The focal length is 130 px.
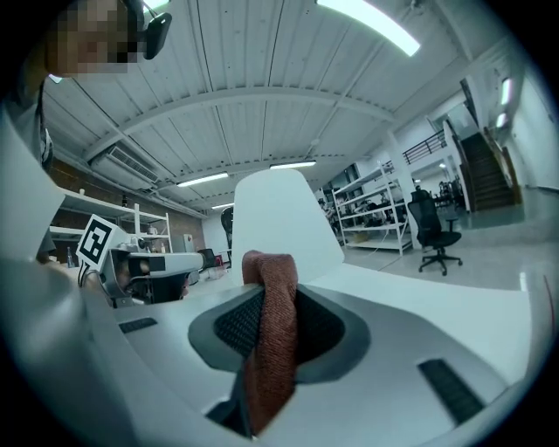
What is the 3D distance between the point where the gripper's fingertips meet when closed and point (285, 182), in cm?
14.9

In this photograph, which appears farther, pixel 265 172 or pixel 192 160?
pixel 192 160

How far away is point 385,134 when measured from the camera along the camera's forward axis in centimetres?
221.1

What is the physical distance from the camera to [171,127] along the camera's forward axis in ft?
4.912

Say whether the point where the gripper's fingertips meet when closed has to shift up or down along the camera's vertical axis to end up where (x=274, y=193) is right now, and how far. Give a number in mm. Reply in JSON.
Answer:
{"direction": "up", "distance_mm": 91}

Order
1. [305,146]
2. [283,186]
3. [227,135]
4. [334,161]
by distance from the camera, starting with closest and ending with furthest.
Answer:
[283,186] < [227,135] < [305,146] < [334,161]

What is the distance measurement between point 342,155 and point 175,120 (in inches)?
167.37

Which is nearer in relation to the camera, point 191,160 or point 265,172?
point 265,172

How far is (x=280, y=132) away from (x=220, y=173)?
1.555 m

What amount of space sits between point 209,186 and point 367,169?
22.191 feet

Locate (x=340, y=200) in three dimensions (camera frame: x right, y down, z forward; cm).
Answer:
(194.0, -59.0, 403.9)

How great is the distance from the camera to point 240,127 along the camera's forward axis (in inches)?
79.45

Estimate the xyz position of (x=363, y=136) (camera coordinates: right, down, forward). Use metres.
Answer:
(2.158, -2.124, 2.752)

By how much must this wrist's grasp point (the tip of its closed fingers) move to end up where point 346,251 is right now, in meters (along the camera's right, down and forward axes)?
(2.040, 0.952, 3.650)

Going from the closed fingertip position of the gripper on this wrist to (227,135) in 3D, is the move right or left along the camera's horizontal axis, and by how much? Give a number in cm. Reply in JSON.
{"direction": "left", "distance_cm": 97.9}

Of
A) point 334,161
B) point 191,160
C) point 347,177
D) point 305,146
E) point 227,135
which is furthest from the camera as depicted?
point 347,177

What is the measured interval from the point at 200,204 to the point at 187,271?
5.362 m

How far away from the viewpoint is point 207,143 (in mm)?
2158

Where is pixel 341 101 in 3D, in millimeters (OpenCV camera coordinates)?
(924, -1783, 1505)

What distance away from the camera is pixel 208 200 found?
4691mm

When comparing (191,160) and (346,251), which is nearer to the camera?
(191,160)

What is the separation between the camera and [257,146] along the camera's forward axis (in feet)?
8.690

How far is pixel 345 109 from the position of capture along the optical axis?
6.150ft

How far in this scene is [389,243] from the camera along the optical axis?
252.6 cm

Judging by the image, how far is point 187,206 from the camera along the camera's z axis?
14.501 ft

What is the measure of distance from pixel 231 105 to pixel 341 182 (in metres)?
5.415

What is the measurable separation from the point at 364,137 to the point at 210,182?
4.599 meters
